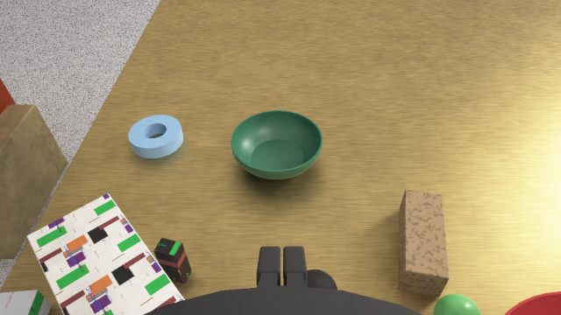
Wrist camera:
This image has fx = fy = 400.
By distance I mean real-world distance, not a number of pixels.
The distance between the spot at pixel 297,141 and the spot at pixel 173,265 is 24.2 centimeters.
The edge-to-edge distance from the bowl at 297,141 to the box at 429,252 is 10.9 centimeters.
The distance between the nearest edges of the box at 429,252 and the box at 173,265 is 20.9 centimeters.
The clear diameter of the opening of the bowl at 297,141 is 11.2 centimeters.
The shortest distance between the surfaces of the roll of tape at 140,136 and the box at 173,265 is 17.1 centimeters.
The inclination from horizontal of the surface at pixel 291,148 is 0°.
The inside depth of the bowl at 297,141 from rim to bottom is 3.3 centimeters.
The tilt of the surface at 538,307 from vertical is 19°.
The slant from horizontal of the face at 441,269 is 0°.
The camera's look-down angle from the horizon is 44°.
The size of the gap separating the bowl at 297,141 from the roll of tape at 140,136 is 8.0 centimeters.
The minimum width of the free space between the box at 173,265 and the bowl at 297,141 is 12.8 centimeters.
